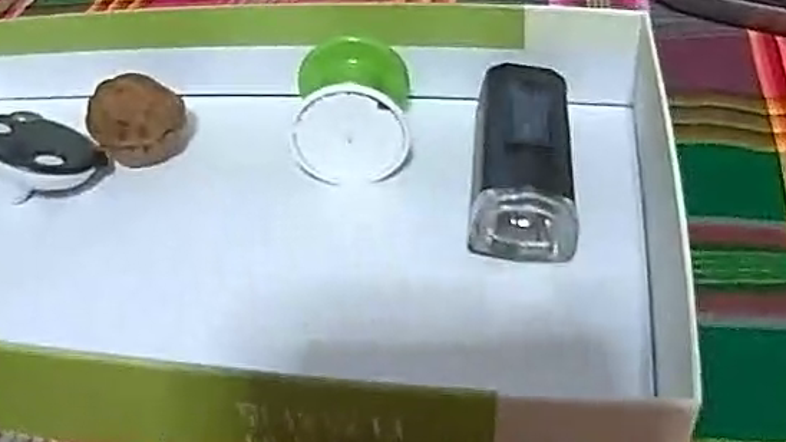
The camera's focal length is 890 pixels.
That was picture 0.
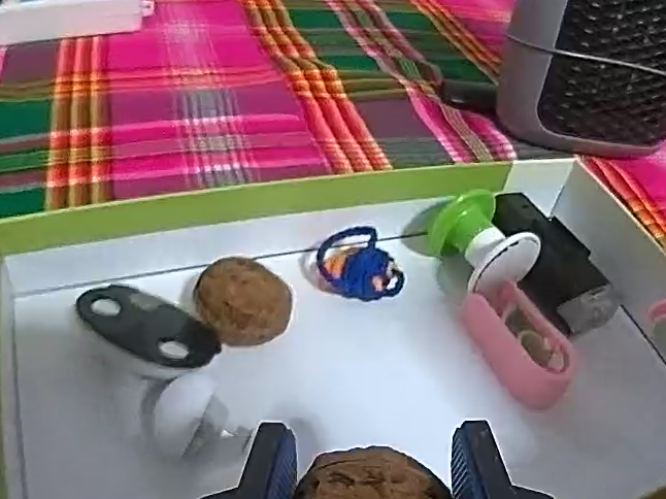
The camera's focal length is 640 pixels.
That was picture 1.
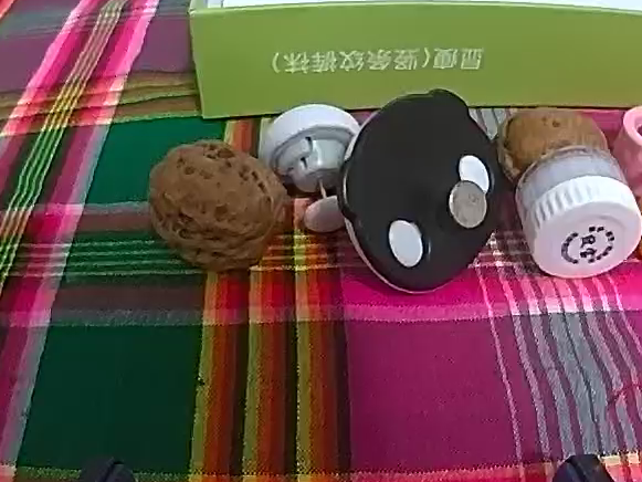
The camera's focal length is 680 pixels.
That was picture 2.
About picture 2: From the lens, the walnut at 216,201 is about 13.8 centimetres away.
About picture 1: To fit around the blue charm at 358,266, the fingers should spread 2.6 centimetres.
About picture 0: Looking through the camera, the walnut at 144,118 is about 25.8 centimetres away.
